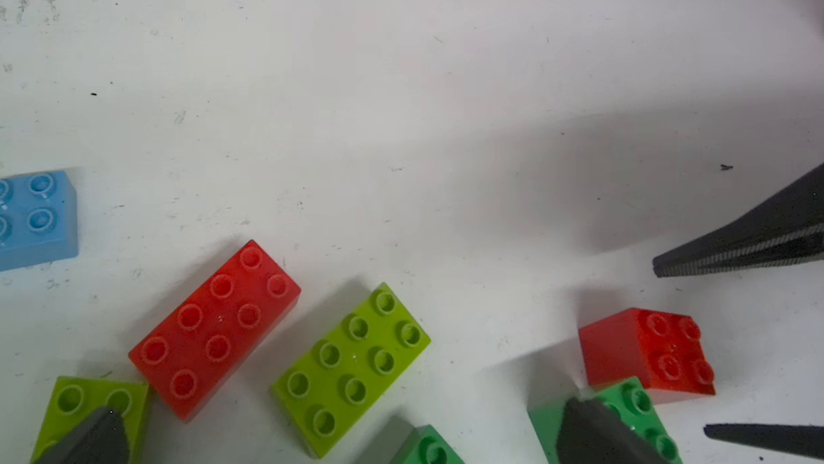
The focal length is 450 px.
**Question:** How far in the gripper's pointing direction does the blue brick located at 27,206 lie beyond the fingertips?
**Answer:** That'd be 0.099 m.

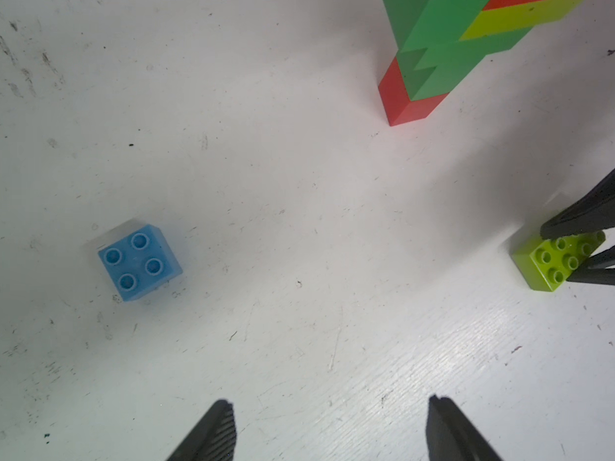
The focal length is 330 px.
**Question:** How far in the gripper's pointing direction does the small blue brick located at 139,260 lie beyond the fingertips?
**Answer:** That'd be 0.104 m.

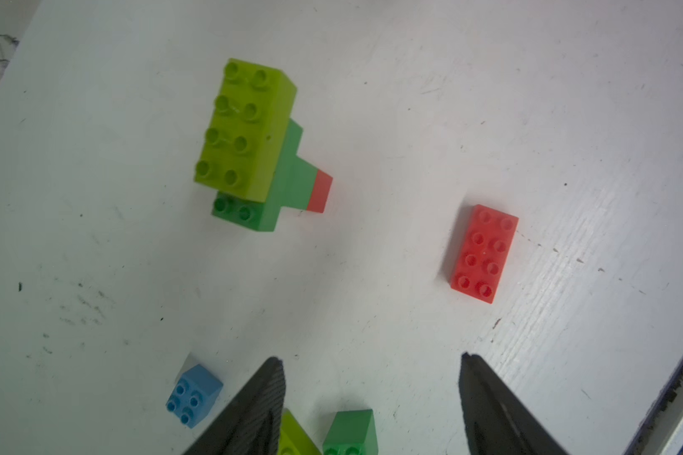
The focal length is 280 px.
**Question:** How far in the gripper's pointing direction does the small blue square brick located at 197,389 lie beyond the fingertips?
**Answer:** That'd be 0.089 m.

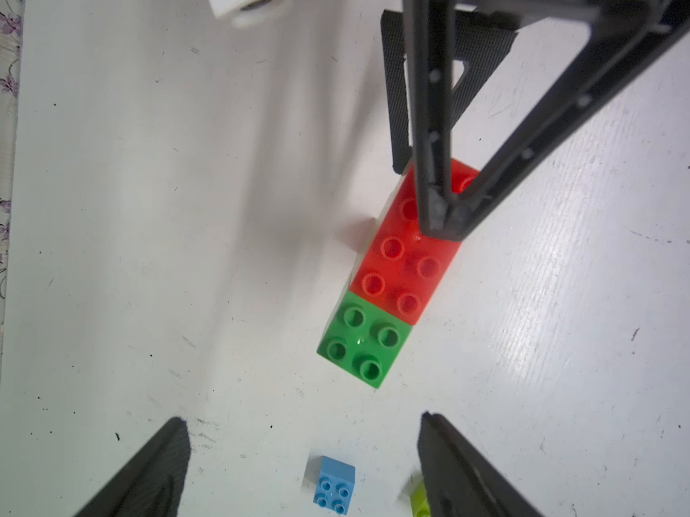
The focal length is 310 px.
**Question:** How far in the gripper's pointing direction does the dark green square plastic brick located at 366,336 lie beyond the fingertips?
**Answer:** That'd be 0.042 m.

